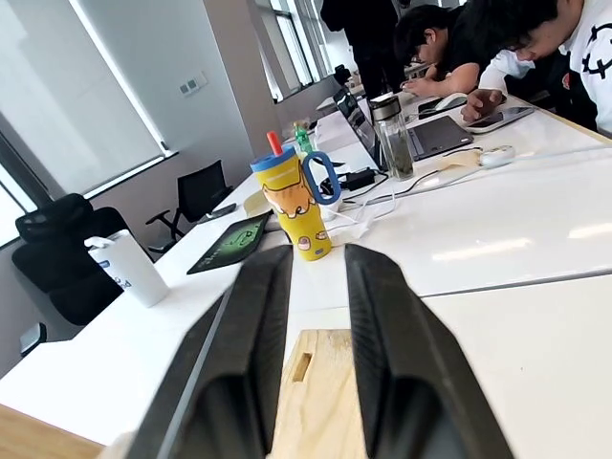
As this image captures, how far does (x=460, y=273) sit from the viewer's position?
378 mm

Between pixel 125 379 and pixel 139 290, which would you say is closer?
pixel 125 379

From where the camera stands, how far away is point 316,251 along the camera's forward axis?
0.547 m

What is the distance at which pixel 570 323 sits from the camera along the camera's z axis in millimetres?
269

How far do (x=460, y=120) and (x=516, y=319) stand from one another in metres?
0.805

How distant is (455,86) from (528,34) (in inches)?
21.45

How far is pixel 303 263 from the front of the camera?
22.17 inches

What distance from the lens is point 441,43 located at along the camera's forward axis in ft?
4.082

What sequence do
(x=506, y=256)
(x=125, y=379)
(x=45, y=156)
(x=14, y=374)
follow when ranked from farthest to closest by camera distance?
(x=45, y=156)
(x=14, y=374)
(x=125, y=379)
(x=506, y=256)

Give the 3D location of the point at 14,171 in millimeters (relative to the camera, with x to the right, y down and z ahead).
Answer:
(-1594, -386, 1543)

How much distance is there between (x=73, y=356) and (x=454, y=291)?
74.2cm

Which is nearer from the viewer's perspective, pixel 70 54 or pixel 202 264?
pixel 202 264

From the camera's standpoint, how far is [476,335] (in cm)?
29.7

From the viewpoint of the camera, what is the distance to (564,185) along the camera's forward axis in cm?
44.7

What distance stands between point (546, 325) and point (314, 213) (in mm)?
354

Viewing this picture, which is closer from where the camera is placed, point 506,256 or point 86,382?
point 506,256

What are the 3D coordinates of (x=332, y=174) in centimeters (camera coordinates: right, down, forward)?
(3.6, -12.1, 51.0)

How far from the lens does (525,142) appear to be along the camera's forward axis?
625 mm

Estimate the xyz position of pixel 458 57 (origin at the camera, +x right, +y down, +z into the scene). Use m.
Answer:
(0.571, -0.724, 1.135)

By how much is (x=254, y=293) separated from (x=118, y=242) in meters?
0.673

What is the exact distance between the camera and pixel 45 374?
0.590 m

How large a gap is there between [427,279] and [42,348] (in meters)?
0.902

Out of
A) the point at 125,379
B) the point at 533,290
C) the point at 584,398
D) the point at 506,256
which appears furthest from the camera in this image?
the point at 125,379
